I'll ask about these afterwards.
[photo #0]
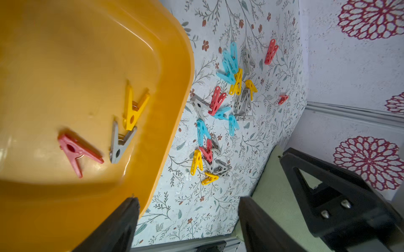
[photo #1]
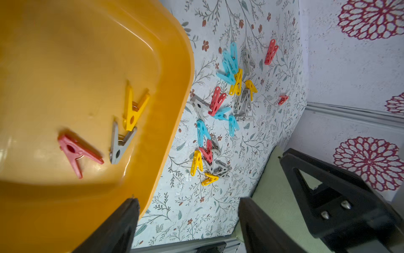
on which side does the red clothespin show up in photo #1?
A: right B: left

A

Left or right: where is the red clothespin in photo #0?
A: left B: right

B

